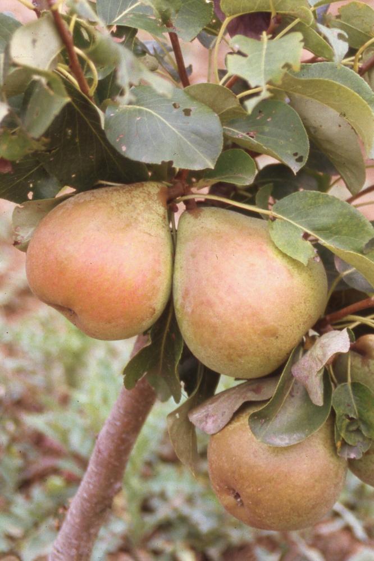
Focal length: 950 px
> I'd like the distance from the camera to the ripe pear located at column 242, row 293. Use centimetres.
~43.4 cm.
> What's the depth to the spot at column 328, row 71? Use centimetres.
~44.0 cm.
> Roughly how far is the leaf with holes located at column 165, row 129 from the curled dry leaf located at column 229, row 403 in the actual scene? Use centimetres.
~14.1 cm.
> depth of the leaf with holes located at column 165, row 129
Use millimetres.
~418 mm.
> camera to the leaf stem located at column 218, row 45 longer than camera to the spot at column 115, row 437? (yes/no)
No.
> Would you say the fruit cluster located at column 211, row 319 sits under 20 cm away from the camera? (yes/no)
No.
